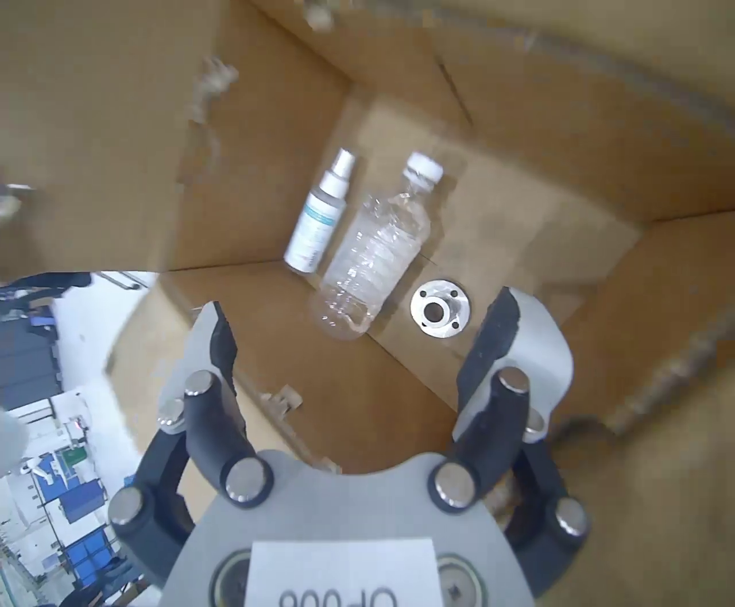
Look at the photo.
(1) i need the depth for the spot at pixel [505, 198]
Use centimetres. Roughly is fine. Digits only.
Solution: 23
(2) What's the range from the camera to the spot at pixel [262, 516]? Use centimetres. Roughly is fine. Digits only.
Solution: 5
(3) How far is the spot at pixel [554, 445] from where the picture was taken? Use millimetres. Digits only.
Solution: 108
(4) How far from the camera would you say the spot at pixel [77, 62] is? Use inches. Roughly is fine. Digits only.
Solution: 6
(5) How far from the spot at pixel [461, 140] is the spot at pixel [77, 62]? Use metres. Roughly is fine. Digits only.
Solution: 0.28
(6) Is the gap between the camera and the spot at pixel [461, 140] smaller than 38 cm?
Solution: yes
